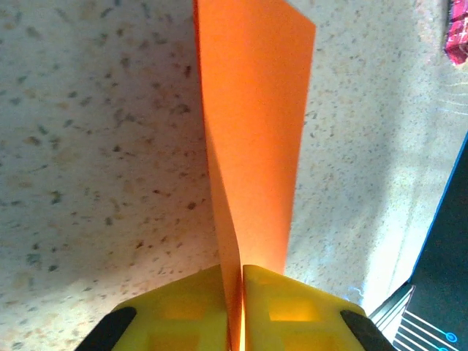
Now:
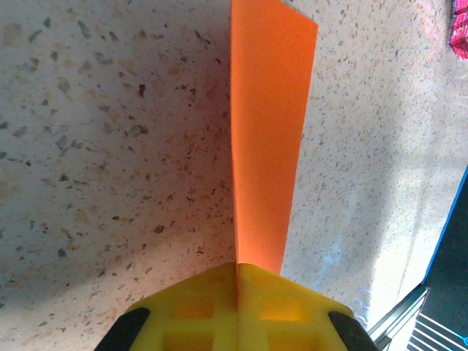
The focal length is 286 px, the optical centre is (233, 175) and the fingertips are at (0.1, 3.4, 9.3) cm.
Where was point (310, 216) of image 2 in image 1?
[317, 205]
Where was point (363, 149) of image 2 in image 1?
[366, 144]
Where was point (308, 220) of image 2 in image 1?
[316, 209]
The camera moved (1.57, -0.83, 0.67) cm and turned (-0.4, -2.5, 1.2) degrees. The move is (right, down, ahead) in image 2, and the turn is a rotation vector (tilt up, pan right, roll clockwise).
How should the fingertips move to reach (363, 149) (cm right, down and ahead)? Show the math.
Match in image 1: (366, 144)
Lens distortion: small
Corrected for the turn = (366, 144) rotated by (0.4, 2.5, -1.2) degrees = (381, 138)
Parallax in x = 381 − 363 = 18 px
Pixels from centre = 381 − 233 = 148 px
Depth = (focal length × move right − pixels from centre × move ahead) ÷ parallax = (286 × 1.57 − 148 × 0.67) ÷ 18 = (449.02 − 99.16) ÷ 18 = 349.86 ÷ 18 = 19.4 cm
Right of the camera = (x − centre x) × depth ÷ focal length = (363 − 233) × 19.4 ÷ 286 = 8.8 cm
Down from the camera = (y − centre y) × depth ÷ focal length = (149 − 175) × 19.4 ÷ 286 = -1.8 cm
From the fingertips = (right, down, depth) − fingertips = (8.8, -1.8, 19.4) − (0.1, 3.4, 9.3) = (8.7, -5.2, 10.1) cm
Between the fingers? no
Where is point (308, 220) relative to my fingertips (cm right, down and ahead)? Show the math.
Match in image 1: (316, 209)
Lens distortion: small
Corrected for the turn = (316, 209) rotated by (0.4, 2.5, -1.2) degrees = (330, 206)
Parallax in x = 330 − 308 = 22 px
Pixels from centre = 330 − 233 = 97 px
Depth = (focal length × move right − pixels from centre × move ahead) ÷ parallax = (286 × 1.57 − 97 × 0.67) ÷ 22 = (449.02 − 64.99) ÷ 22 = 384.03 ÷ 22 = 17.5 cm
Right of the camera = (x − centre x) × depth ÷ focal length = (308 − 233) × 17.5 ÷ 286 = 4.6 cm
Down from the camera = (y − centre y) × depth ÷ focal length = (220 − 175) × 17.5 ÷ 286 = 2.8 cm
From the fingertips = (right, down, depth) − fingertips = (4.6, 2.8, 17.5) − (0.1, 3.4, 9.3) = (4.5, -0.6, 8.2) cm
Between the fingers? no
